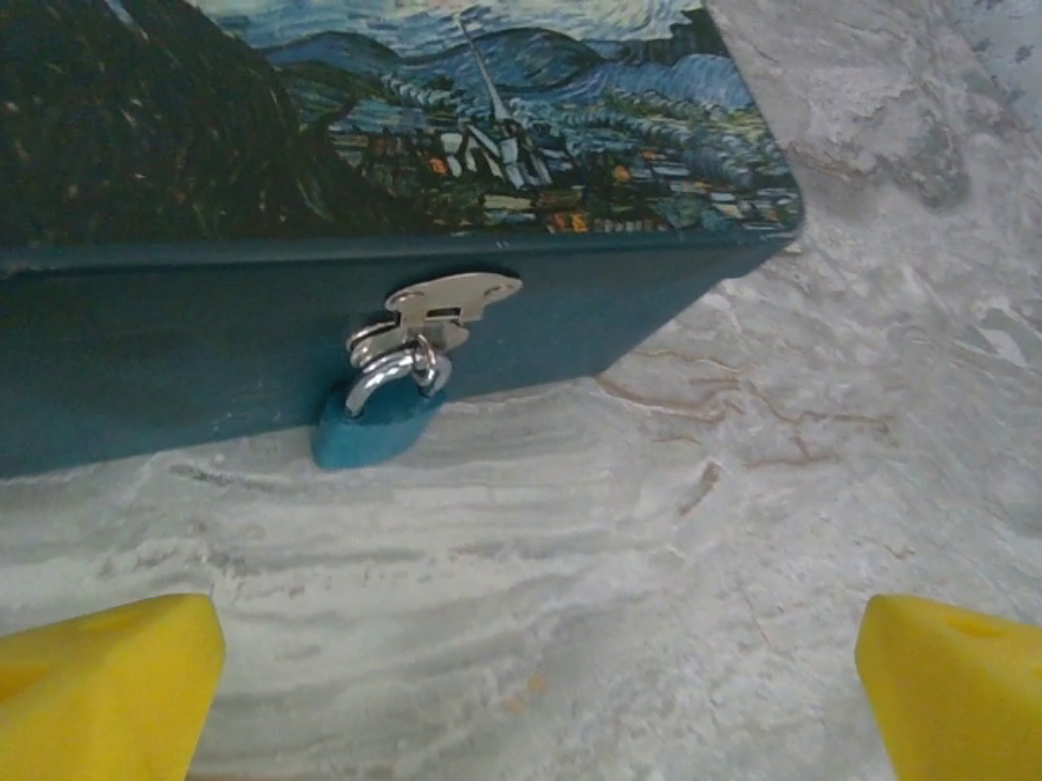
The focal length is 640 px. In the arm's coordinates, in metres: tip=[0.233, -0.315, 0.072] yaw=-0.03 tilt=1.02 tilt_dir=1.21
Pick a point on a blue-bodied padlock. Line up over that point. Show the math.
Blue-bodied padlock: at (378, 420)
Spot straight below the gripper: (415, 662)
Error right in the picture ≈ -0.020 m
Error up in the picture ≈ 0.042 m
Picture right, in the arm's axes = (cos(yaw), sin(yaw)) = (cos(-0.03), sin(-0.03)) = (1.000, -0.030)
Picture up, in the arm's axes = (-sin(yaw), cos(yaw)) = (0.030, 1.000)
Move = error right × picture right + error up × picture up = -0.020 × (1.000, -0.030) + 0.042 × (0.030, 1.000) = (-0.019, 0.043) m
New position = tip + move = (0.233, -0.315) + (-0.019, 0.043) = (0.214, -0.272) m
Distance to move = √((-0.019)² + 0.043²) = 0.047 m
Lined up before moving (within 0.02 m)? 0.047 ≥ 0.02, so no
